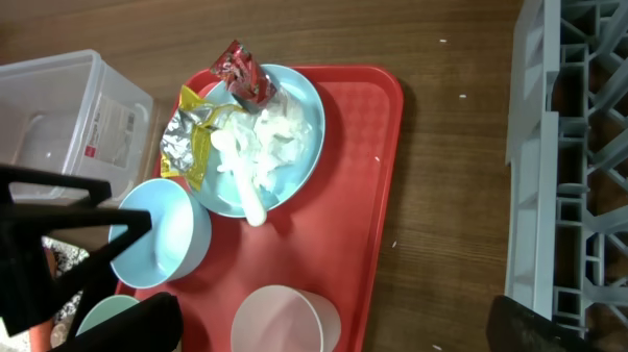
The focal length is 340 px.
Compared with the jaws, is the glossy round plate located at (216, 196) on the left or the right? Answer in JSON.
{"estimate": "left"}
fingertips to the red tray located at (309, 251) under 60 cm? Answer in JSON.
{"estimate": true}
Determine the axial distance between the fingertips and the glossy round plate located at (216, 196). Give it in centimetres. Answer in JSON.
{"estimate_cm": 28.3}
